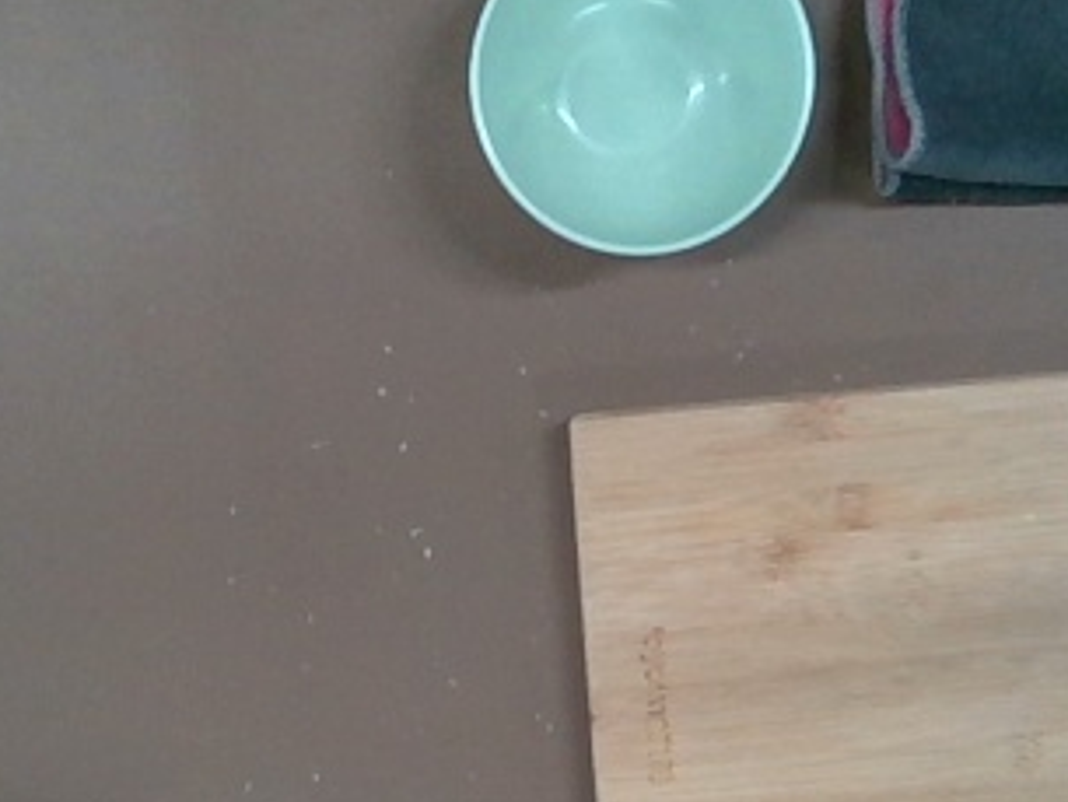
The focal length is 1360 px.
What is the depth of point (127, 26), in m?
0.51
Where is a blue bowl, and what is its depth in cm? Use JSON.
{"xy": [639, 47], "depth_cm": 50.3}
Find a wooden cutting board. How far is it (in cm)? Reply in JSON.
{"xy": [866, 607], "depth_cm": 54.7}
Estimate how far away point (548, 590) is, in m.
0.56
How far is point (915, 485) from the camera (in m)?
0.54
